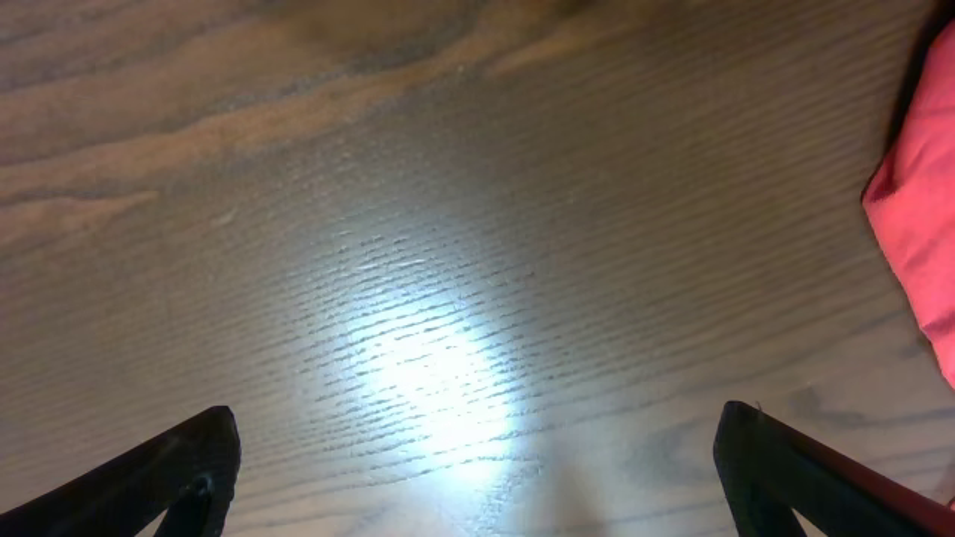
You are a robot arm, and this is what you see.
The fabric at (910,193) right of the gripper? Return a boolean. true
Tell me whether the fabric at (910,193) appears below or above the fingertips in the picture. above
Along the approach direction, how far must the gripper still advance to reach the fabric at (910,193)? approximately 11.8 cm
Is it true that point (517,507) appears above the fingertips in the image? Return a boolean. false
